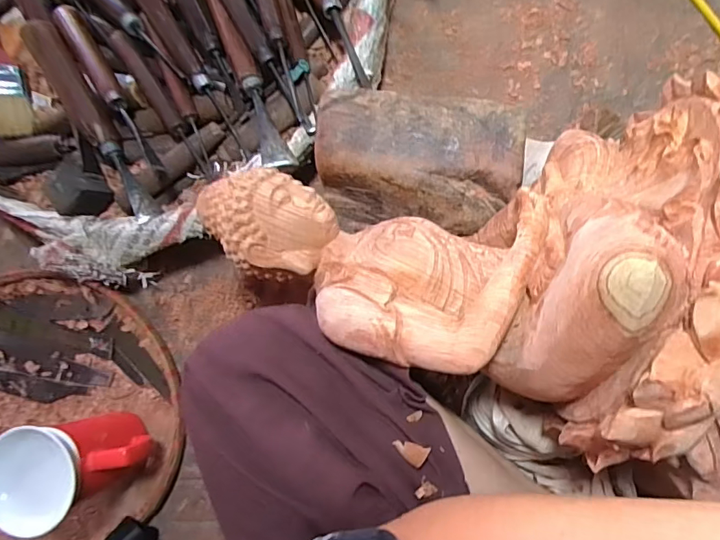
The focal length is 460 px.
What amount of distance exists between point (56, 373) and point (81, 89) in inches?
11.74

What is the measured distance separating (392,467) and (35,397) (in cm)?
45.5

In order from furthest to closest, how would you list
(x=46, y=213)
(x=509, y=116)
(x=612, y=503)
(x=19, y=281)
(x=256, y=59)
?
(x=19, y=281) > (x=46, y=213) > (x=256, y=59) > (x=509, y=116) > (x=612, y=503)

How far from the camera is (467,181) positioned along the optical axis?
36.4cm

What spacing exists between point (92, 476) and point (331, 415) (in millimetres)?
281

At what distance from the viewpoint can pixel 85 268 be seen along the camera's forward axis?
1.560 ft

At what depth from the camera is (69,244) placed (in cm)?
46.3

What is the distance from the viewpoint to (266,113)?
43.4cm

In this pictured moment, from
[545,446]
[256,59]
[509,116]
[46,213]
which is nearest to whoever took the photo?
[545,446]

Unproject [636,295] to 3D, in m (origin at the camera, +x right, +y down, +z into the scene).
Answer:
(0.115, 0.011, 0.175)

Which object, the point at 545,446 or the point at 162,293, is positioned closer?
the point at 545,446

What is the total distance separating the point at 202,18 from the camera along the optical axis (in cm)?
44.6

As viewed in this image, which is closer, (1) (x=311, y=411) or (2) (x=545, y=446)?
(1) (x=311, y=411)

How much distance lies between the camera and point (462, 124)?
1.182 feet

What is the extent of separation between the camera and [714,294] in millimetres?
167

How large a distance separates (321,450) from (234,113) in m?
0.32

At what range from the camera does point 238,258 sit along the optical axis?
320 mm

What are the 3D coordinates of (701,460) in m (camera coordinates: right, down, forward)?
(0.194, 0.108, 0.228)

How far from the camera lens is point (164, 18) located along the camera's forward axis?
445 mm

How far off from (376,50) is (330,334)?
0.902 feet

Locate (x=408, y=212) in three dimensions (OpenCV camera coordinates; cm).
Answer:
(4.2, -4.6, 37.8)

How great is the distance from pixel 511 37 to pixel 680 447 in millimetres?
405

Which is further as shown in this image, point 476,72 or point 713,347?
point 476,72
